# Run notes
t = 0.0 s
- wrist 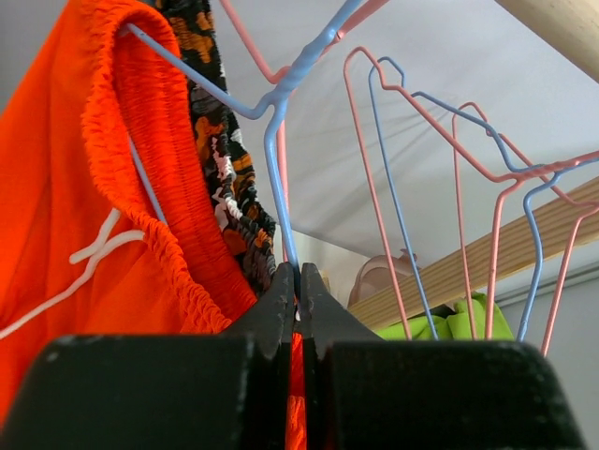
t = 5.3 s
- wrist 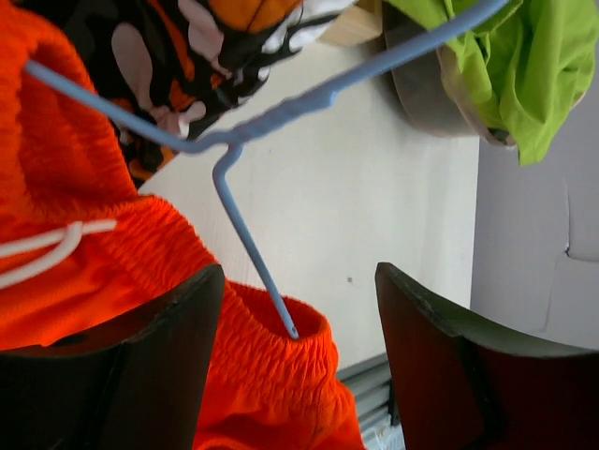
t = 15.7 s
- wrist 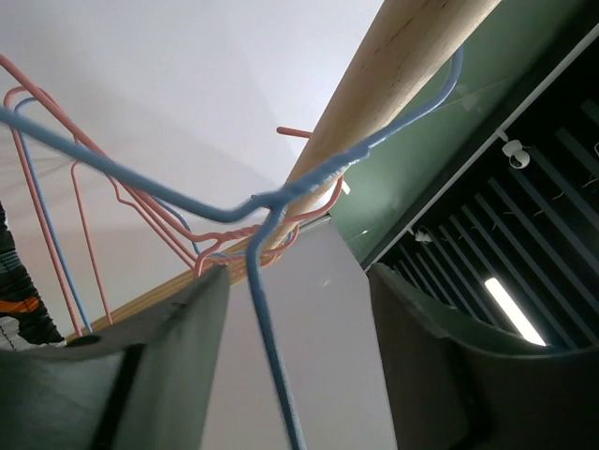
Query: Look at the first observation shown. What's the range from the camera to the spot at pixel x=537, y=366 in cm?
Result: 3 cm
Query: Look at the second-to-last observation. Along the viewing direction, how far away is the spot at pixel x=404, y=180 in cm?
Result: 51 cm
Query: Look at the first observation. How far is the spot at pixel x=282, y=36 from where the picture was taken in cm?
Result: 41 cm
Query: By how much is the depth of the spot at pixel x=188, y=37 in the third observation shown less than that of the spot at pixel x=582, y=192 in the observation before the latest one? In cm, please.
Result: 29 cm
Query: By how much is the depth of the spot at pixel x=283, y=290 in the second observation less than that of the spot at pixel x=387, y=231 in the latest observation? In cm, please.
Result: 228 cm
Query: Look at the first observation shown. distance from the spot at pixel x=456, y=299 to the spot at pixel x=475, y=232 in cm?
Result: 15 cm
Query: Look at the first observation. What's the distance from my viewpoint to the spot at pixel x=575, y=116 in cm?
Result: 48 cm
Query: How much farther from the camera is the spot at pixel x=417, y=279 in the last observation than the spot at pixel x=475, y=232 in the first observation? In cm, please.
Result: 214 cm
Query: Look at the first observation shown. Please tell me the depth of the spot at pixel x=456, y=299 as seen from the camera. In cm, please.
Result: 69 cm
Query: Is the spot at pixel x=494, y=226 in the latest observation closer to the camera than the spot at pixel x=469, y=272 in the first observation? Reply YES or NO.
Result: NO
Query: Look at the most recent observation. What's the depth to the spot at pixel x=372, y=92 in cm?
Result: 15 cm
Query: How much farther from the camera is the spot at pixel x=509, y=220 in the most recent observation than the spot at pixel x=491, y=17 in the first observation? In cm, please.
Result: 157 cm
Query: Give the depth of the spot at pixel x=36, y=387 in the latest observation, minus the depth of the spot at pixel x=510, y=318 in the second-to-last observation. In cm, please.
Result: -72 cm
